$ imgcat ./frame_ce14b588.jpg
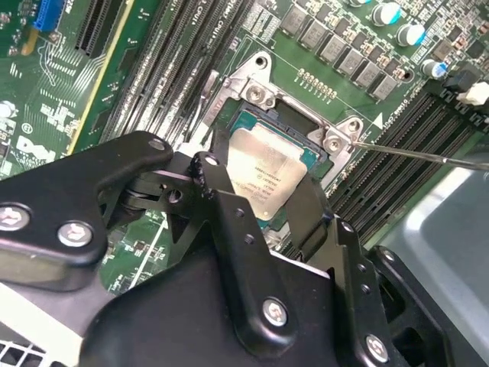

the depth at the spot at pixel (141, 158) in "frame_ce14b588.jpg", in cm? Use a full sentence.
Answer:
The spot at pixel (141, 158) in "frame_ce14b588.jpg" is at a depth of 9.3 centimeters.
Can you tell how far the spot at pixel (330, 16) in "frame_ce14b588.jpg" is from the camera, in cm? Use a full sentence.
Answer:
Looking through the camera, the spot at pixel (330, 16) in "frame_ce14b588.jpg" is about 13.0 centimeters away.
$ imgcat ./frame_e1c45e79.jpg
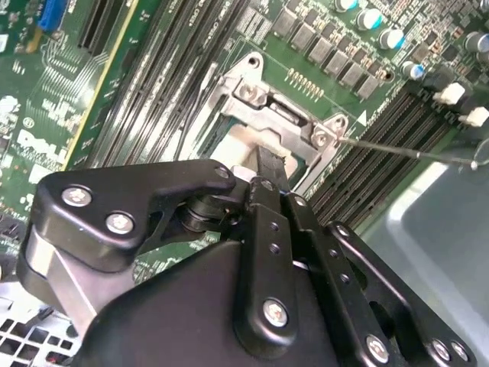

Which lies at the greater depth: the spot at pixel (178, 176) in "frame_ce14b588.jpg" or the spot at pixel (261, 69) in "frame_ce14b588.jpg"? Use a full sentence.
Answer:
Between the spot at pixel (178, 176) in "frame_ce14b588.jpg" and the spot at pixel (261, 69) in "frame_ce14b588.jpg", the greater distance from the camera belongs to the spot at pixel (261, 69) in "frame_ce14b588.jpg".
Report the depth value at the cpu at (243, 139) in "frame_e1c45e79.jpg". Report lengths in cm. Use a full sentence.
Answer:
The camera is separated from the cpu at (243, 139) in "frame_e1c45e79.jpg" by 15.9 centimeters.
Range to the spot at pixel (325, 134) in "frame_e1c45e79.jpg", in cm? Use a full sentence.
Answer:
The camera's distance to the spot at pixel (325, 134) in "frame_e1c45e79.jpg" comes out to 16.2 centimeters.
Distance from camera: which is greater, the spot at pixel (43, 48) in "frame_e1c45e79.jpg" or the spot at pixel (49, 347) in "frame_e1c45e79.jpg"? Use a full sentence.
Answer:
Between the spot at pixel (43, 48) in "frame_e1c45e79.jpg" and the spot at pixel (49, 347) in "frame_e1c45e79.jpg", the more distant from the lens is the spot at pixel (49, 347) in "frame_e1c45e79.jpg".
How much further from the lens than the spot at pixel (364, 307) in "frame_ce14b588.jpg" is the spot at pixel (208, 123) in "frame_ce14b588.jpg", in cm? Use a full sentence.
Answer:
The distance from the camera to the spot at pixel (208, 123) in "frame_ce14b588.jpg" exceeds that to the spot at pixel (364, 307) in "frame_ce14b588.jpg" by 7.3 centimeters.
